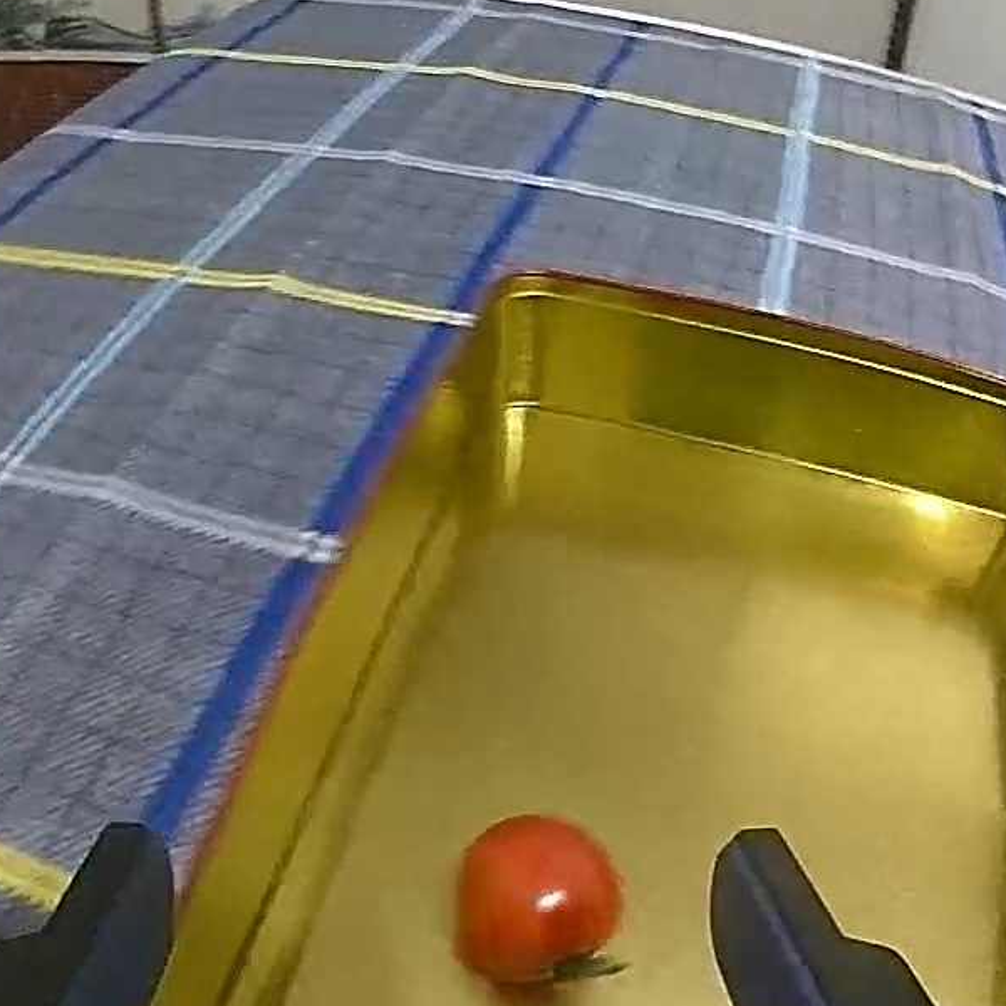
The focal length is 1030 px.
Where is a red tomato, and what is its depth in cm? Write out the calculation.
Location: (539, 886)
Edges: (458, 900), (621, 900)
Size in the image = 621 - 458 = 163 px
Real size ≈ 3.0 cm
Depth = focal length · real size / size in the image = 1030 · 3.0 / 163 = 19.0 cm
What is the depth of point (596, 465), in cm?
28.5
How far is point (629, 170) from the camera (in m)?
0.413
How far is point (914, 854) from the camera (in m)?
0.206
